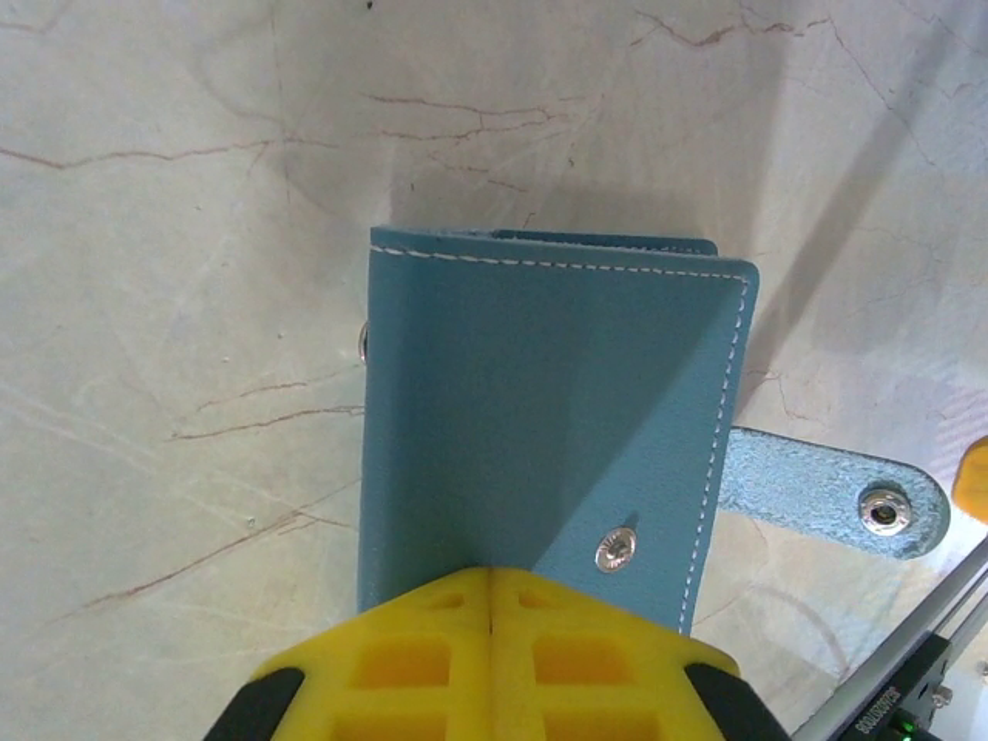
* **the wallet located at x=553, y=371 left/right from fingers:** right 0.9 cm
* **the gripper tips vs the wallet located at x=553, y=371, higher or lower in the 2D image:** lower
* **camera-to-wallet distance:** 8.7 cm
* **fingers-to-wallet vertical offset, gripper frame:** up 3.4 cm
